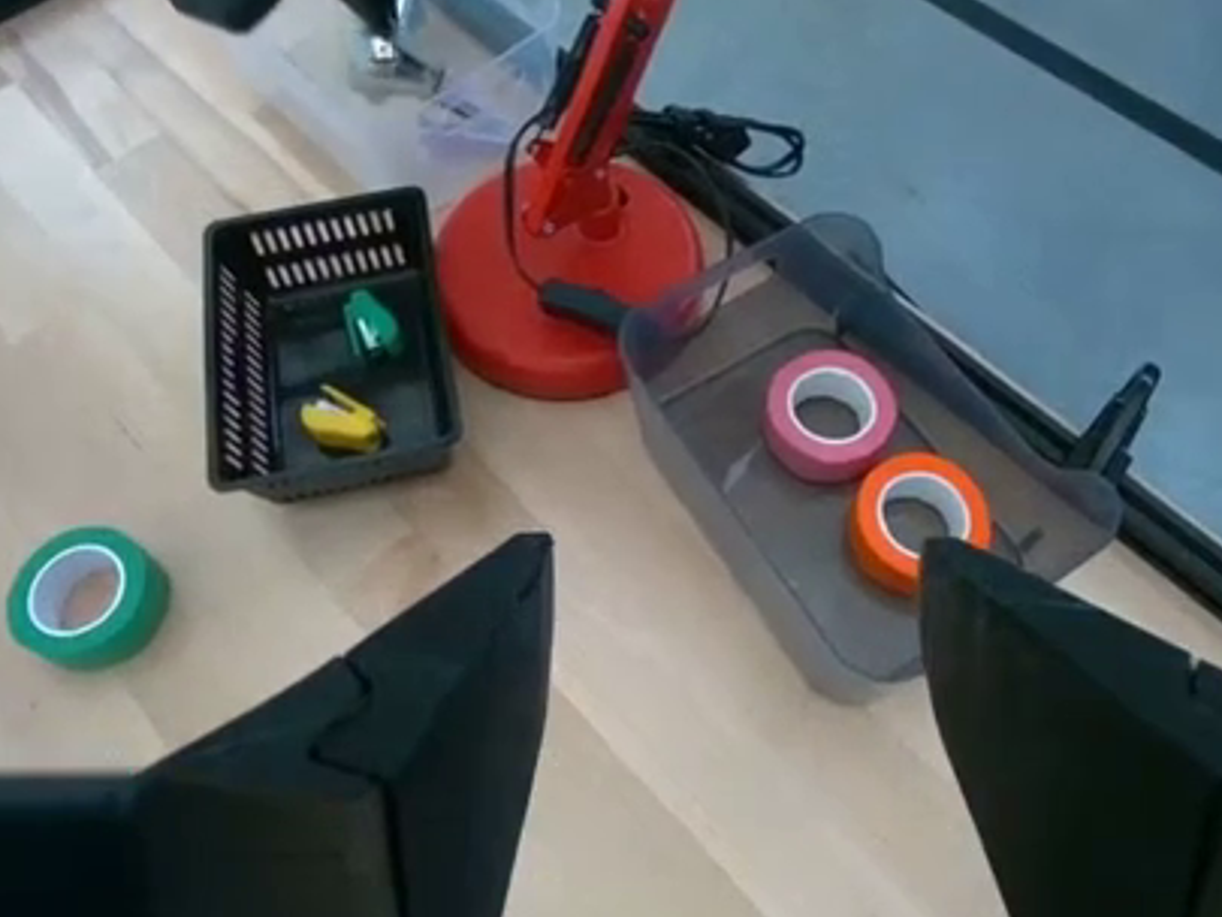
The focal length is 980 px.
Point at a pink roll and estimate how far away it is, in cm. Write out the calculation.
Position in the image: (828, 372)
Edges: (764, 416), (897, 416)
Span in pixels = 897 - 764 = 133 px
Physical span ~ 6.3 cm
Distance from the camera = focal length * physical span / span in pixels = 980 * 6.3 / 133 = 46.4 cm
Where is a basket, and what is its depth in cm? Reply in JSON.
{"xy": [312, 251], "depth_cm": 52.4}
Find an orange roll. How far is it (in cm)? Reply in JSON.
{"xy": [921, 478], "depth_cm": 45.7}
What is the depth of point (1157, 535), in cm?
45.8
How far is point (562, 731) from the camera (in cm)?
43.1
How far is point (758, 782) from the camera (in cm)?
42.1
